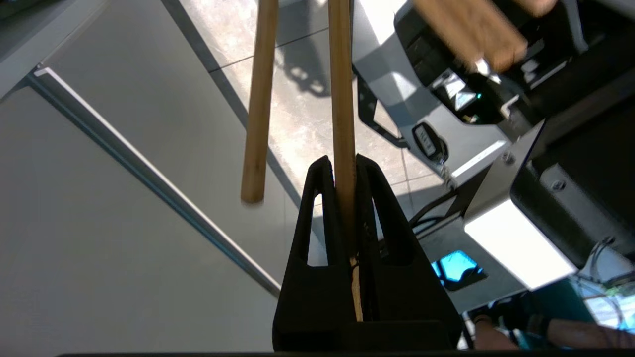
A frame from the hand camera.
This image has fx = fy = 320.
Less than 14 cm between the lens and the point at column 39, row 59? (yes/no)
No.
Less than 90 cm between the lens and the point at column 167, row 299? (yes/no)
Yes.
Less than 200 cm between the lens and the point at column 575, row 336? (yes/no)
Yes.
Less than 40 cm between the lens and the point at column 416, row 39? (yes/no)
No.
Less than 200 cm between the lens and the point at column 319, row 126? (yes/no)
Yes.
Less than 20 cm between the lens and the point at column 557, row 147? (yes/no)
No.
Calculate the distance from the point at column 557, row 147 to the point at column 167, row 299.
45 cm
